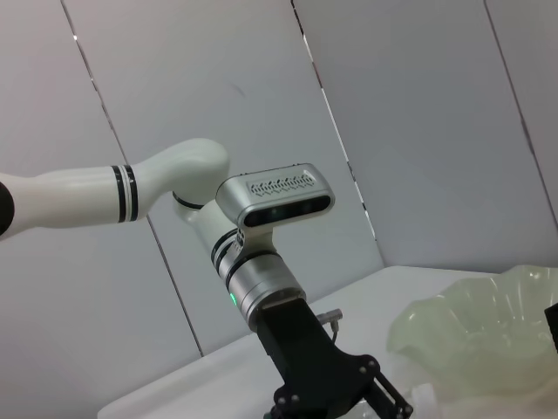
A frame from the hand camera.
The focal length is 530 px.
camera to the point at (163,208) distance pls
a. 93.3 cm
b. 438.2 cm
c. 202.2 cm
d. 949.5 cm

a

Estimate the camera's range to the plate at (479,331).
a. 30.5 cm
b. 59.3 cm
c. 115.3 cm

b

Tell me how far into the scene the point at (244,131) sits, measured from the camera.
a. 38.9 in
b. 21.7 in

a

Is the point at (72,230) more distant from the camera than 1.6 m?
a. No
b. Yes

a

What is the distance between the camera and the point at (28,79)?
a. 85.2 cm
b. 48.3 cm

a

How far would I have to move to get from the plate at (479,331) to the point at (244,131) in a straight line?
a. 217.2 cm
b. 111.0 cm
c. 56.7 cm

c

